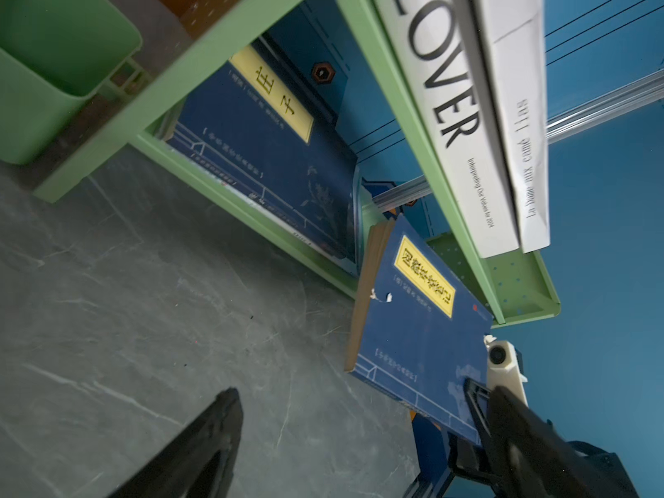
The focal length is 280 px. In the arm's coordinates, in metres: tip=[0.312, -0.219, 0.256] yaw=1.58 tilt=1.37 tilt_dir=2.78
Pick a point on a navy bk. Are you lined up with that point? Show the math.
Navy bk: at (418, 327)
Spot straight below the gripper: (39, 449)
Offset right in the image ≈ 0.128 m
Offset up in the image ≈ 0.078 m
Image right, in the arm's axes = (cos(yaw), sin(yaw)) = (cos(1.58), sin(1.58)) = (-0.009, 1.000)
Image up, in the arm's axes = (-sin(yaw), cos(yaw)) = (-1.000, -0.009)
Move = offset right · image right + offset up · image up = 0.128 · (-0.009, 1.000) + 0.078 · (-1.000, -0.009) = (-0.079, 0.127) m
Goal = tip + move = (0.312, -0.219) + (-0.079, 0.127) = (0.233, -0.092) m
Distance to move = √((-0.079)² + 0.127²) = 0.150 m
Lined up (within 0.02 m)? 0.150 ≥ 0.02, so no
